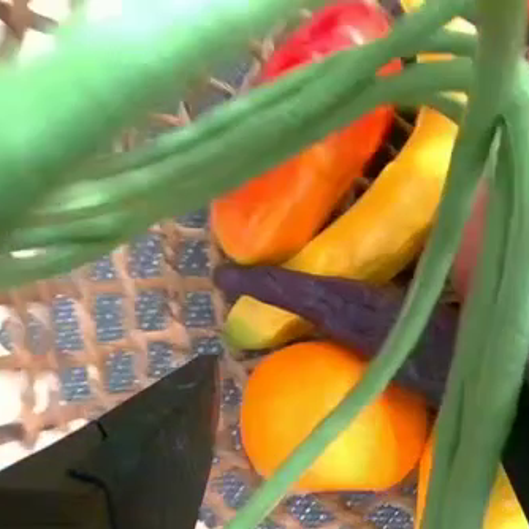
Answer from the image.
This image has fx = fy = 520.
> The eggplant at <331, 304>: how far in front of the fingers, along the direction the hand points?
3.1 in
